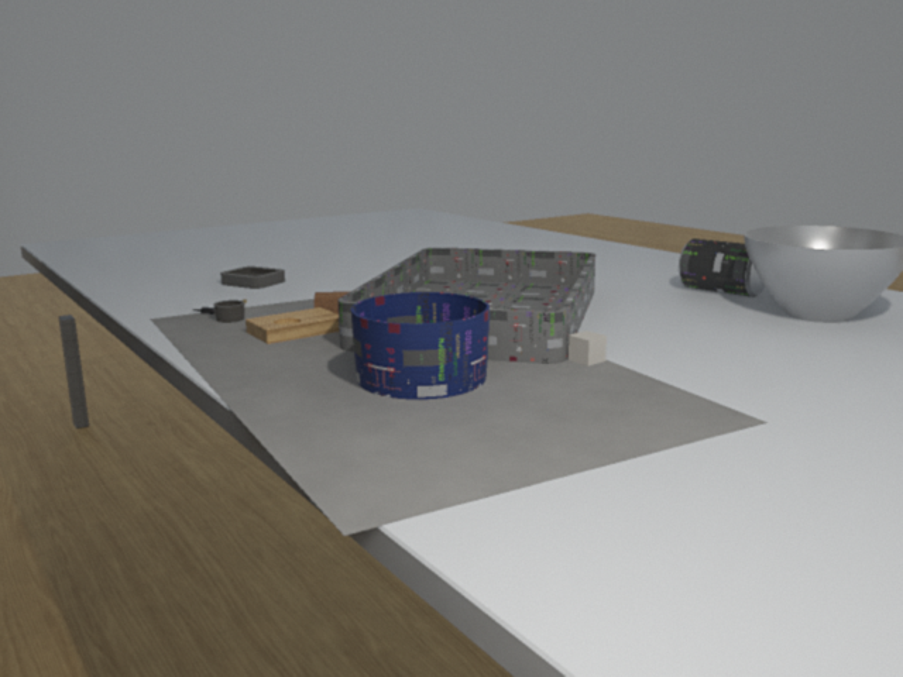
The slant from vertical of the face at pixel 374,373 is 4 deg.
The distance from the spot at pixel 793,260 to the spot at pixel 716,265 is 7.6 in.
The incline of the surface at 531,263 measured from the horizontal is 90 deg.
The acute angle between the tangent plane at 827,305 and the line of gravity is 38 deg.
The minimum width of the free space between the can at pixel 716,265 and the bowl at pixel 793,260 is 0.8 in.
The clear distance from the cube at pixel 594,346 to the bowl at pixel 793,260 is 10.8 in.
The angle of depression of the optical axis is 16 deg.
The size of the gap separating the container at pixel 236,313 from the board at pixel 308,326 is 2.3 in.
